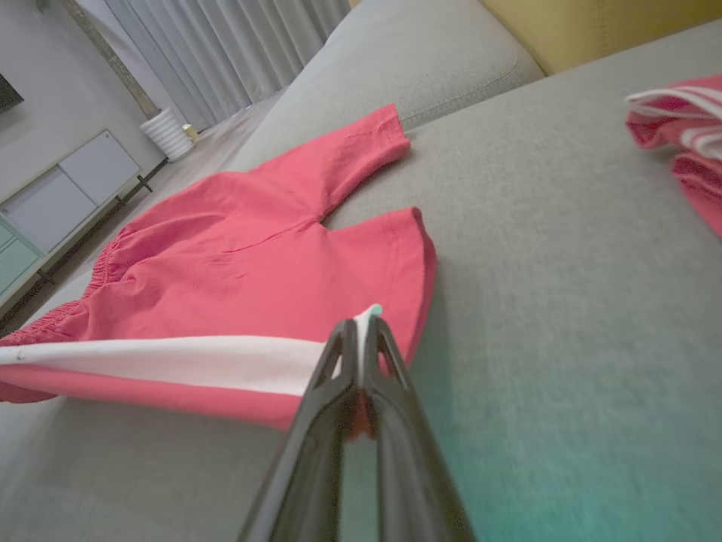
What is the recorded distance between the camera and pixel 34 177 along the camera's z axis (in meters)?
2.040

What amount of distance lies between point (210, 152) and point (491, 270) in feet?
10.340

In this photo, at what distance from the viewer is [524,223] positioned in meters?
0.179

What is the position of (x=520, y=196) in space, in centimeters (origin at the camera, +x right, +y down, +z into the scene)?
(8.2, -3.8, 19.5)

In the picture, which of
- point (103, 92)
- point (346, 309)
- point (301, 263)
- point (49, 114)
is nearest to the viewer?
point (346, 309)

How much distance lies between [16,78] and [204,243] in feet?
10.840

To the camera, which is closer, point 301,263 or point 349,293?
point 349,293

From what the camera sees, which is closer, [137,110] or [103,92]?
[103,92]

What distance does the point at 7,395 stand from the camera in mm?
221

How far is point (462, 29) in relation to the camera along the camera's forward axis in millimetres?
665

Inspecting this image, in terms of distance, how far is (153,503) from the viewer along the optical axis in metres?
0.158

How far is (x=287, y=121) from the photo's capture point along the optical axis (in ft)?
2.245

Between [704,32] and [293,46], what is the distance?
378.8 cm

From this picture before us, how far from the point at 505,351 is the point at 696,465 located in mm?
61

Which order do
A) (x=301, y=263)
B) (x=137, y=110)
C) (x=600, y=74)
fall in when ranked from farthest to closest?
(x=137, y=110) > (x=600, y=74) > (x=301, y=263)

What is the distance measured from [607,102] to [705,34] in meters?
0.122

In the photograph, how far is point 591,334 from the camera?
5.02 inches

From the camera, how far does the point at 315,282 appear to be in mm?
194

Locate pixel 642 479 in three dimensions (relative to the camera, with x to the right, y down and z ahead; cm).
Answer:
(7.7, 5.6, 9.5)

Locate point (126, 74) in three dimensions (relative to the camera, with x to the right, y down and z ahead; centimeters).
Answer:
(-190.7, -159.5, 305.1)

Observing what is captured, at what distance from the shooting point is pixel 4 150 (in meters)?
2.262

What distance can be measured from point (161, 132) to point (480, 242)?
3.738 meters
